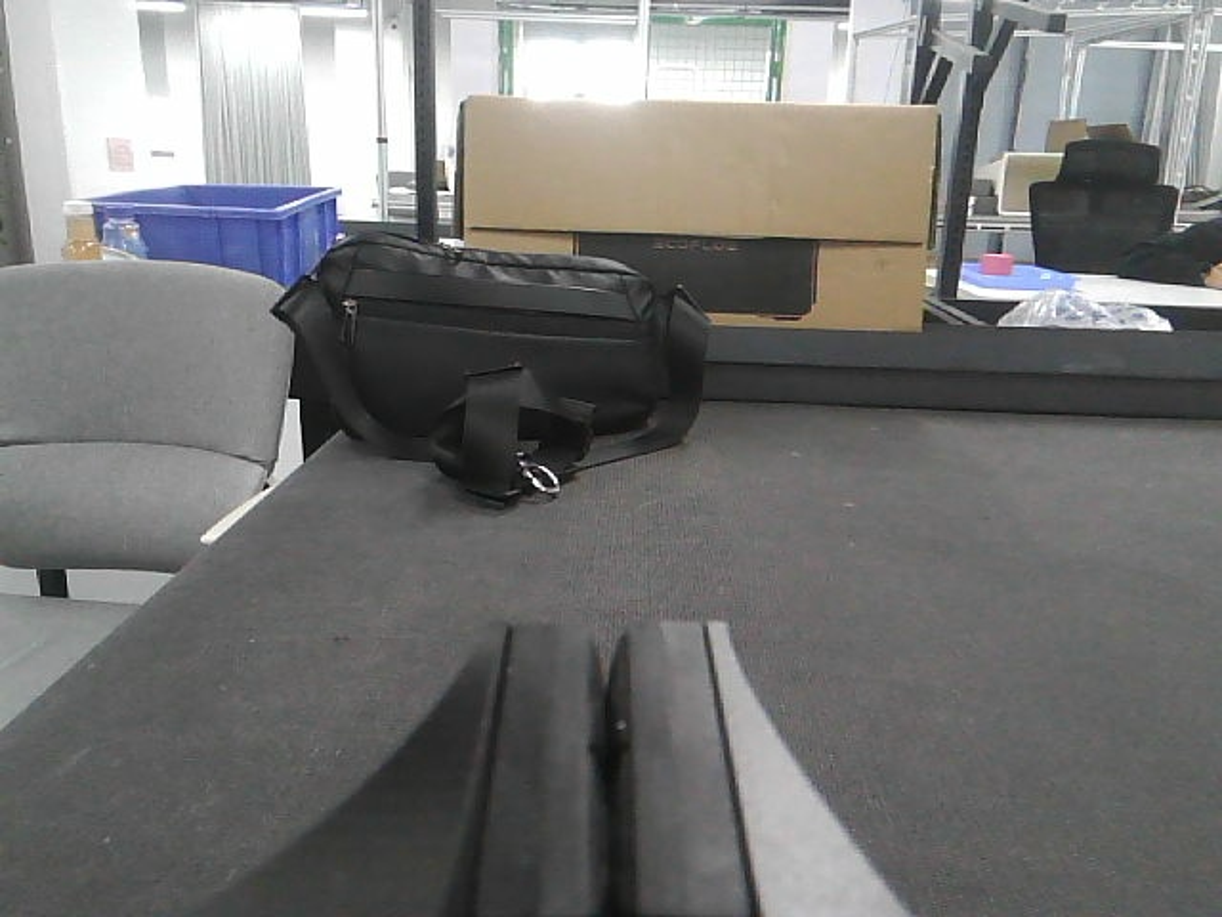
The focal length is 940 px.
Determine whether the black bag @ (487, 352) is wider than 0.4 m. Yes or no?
no

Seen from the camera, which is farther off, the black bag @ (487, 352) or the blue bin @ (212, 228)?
blue bin

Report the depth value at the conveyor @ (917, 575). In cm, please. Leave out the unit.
55

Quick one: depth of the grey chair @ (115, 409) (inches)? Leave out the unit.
46

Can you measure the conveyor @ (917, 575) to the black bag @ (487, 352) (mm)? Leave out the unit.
377

